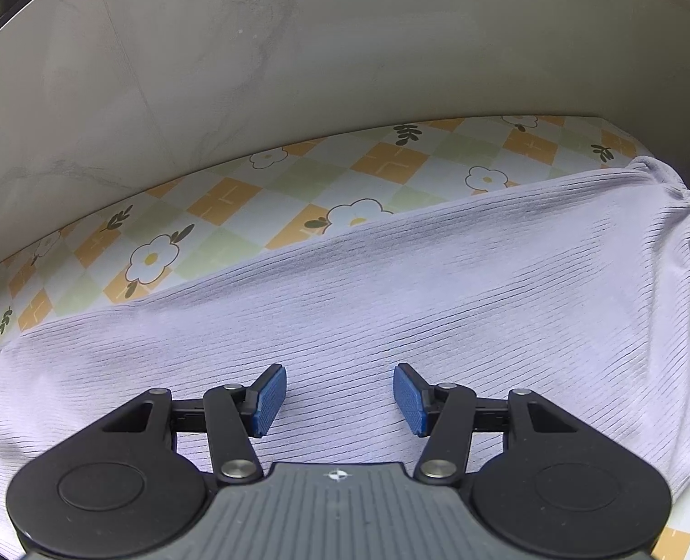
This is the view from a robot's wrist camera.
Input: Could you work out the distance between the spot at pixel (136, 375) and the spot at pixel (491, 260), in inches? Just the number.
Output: 8.7
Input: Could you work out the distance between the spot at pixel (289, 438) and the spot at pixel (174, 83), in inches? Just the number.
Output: 11.9
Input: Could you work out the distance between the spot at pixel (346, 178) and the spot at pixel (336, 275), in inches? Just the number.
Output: 4.6
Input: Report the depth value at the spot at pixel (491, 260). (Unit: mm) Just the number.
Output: 190
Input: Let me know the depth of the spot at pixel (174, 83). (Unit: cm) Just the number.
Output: 24.6
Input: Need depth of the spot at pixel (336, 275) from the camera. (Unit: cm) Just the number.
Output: 19.5
